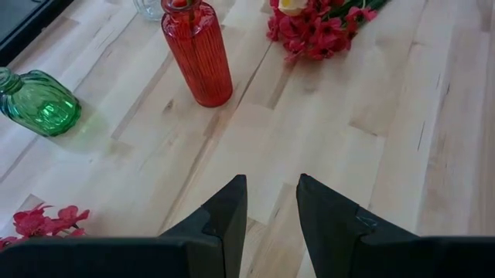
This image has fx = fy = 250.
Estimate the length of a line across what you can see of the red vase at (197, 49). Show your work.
True size ≈ 4.9 cm
Opposite edges: (175, 57), (223, 42)
Size in pixels = √((223 - 175)² + (57 - 42)²) = 50 px
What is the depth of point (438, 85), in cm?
30.2
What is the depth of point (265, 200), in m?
0.26
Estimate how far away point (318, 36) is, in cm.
28.8
